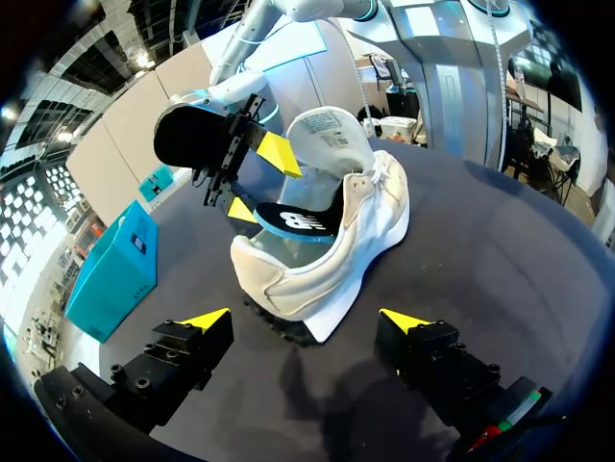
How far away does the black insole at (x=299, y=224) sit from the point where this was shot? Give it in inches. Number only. 6.4
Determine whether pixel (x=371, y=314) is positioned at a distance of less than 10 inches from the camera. Yes
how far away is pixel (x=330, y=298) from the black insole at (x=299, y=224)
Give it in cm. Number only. 7.1
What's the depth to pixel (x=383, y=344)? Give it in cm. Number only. 8.9
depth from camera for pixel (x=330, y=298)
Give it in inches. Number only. 6.9
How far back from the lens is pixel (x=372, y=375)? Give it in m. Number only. 0.146
